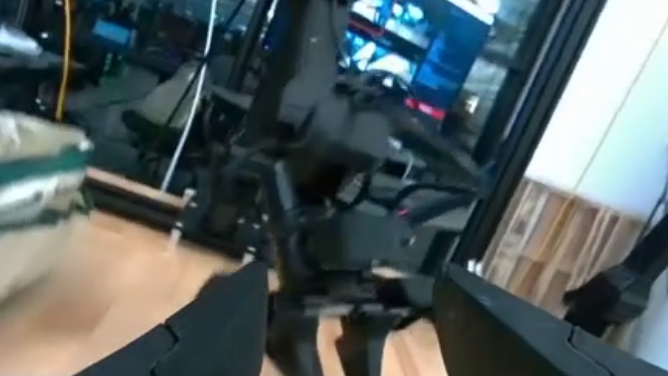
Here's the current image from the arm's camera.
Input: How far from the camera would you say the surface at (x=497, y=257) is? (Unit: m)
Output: 3.600
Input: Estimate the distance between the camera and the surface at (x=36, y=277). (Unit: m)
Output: 0.471
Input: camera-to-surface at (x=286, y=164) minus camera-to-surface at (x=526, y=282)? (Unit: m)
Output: -3.245
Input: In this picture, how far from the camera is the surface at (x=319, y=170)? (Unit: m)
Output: 0.375
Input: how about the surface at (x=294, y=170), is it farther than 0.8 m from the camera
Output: No.
